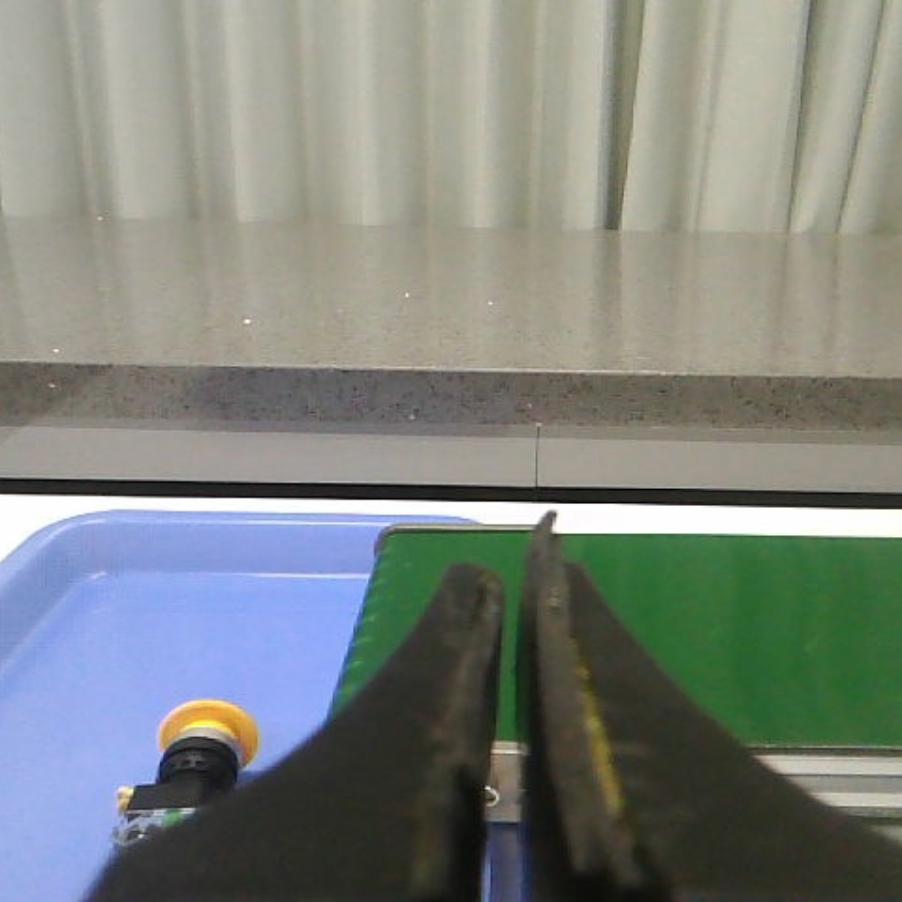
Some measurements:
Operator: how to center the jaws on the button near (x=198, y=754)? left or right, up or down, how much
(in centimetres)
Robot: left: 11.7 centimeters, down: 17.2 centimeters
Operator: In the left-right direction, how far is the blue tray near (x=124, y=619) from the fingers (centimetres)?
Robot: left: 20.0 centimeters
Operator: how far do I still have to push forward to be even with the button near (x=198, y=754)
(in centimetres)
Robot: 18.9 centimeters
Operator: How far does the hand need to go straight ahead to be even with the blue tray near (x=124, y=619) (centimetres)?
Robot: 32.3 centimeters
